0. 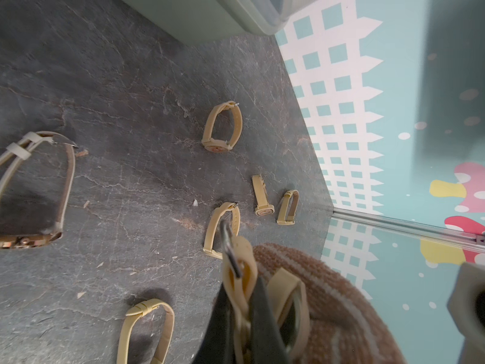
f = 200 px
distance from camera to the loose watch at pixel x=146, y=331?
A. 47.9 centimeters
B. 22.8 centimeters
B
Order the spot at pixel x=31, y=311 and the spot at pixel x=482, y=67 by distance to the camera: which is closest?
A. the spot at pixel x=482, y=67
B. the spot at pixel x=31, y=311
B
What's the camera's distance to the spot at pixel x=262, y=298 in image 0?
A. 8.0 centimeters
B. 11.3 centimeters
A
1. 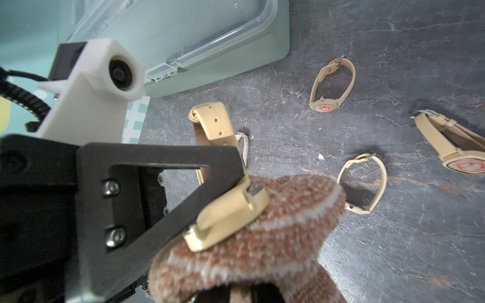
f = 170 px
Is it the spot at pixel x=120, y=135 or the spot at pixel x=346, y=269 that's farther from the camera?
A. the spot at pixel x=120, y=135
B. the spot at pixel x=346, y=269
B
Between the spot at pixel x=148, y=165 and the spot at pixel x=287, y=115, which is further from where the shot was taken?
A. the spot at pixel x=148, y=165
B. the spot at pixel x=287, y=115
B
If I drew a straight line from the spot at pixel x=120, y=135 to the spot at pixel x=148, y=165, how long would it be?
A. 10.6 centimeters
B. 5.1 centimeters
B
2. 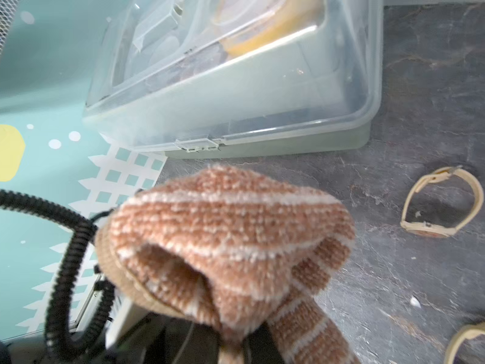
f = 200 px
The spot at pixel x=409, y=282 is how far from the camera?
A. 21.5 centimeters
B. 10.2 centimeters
A
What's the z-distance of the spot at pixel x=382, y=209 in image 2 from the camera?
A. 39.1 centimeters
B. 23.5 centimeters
B
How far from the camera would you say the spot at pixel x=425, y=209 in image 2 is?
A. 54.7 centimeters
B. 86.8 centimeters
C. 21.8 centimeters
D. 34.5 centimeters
C
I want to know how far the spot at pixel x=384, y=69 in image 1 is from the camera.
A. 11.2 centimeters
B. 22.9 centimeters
B
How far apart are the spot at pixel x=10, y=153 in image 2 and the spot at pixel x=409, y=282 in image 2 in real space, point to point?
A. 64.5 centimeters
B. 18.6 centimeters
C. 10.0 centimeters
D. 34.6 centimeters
A
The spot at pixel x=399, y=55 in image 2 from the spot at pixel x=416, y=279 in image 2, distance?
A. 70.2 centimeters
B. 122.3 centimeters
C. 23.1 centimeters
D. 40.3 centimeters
C
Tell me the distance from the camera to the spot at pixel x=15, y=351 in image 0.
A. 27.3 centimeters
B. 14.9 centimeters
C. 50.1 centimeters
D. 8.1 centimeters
B
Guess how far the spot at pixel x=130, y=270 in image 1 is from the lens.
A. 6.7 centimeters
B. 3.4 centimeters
A
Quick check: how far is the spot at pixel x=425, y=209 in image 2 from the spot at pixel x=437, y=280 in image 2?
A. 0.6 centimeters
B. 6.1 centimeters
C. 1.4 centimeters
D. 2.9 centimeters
B
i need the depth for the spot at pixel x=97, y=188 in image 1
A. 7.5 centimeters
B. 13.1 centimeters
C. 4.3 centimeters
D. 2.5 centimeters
A
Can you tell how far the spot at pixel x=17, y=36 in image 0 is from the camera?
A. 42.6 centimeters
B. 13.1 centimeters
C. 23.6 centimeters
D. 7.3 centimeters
B
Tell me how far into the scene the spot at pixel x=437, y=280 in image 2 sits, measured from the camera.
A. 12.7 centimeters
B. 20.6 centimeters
B
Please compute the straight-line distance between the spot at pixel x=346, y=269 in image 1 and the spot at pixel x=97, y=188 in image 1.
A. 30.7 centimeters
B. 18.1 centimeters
A
